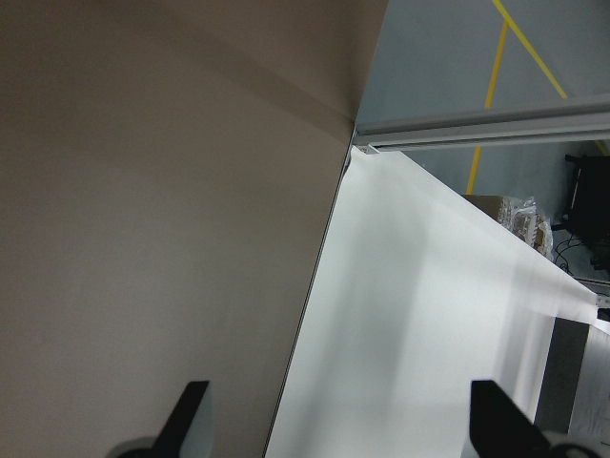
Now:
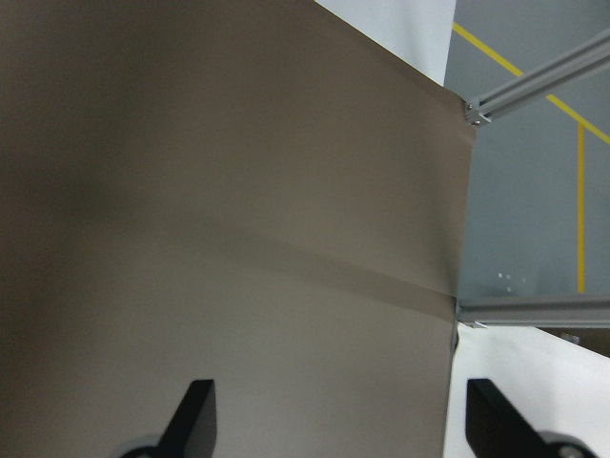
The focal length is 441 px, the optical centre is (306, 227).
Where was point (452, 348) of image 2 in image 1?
[342, 169]
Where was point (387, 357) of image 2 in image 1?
[278, 163]
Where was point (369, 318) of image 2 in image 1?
[264, 120]
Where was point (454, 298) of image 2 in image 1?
[353, 122]
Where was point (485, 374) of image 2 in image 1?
[370, 200]
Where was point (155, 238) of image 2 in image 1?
out of view
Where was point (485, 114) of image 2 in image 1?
out of view
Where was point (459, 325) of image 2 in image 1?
[353, 149]
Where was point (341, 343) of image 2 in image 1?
[231, 138]
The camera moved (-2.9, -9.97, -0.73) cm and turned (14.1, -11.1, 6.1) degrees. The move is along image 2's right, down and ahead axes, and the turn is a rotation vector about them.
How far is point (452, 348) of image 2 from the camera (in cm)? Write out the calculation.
Match in image 1: (342, 169)
Lens distortion: small
Corrected for the turn = (342, 169) rotated by (-14.1, 11.1, -6.1) degrees = (430, 270)
Shift in y = 270 − 348 = -78 px
Pixels from centre = 270 − 227 = 43 px
Depth = (focal length × move down − pixels from centre × move ahead) / shift = (441 × (-9.97) − 43 × (-0.73)) / (-78) = (-4396.77 − (-31.39)) / (-78) = -4365.38 / (-78) = 56.0 cm
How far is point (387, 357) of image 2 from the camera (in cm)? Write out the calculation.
Match in image 1: (278, 163)
Lens distortion: small
Corrected for the turn = (278, 163) rotated by (-14.1, 11.1, -6.1) degrees = (363, 271)
Shift in y = 271 − 357 = -86 px
Pixels from centre = 271 − 227 = 44 px
Depth = (focal length × move down − pixels from centre × move ahead) / shift = (441 × (-9.97) − 44 × (-0.73)) / (-86) = (-4396.77 − (-32.12)) / (-86) = -4364.65 / (-86) = 50.8 cm
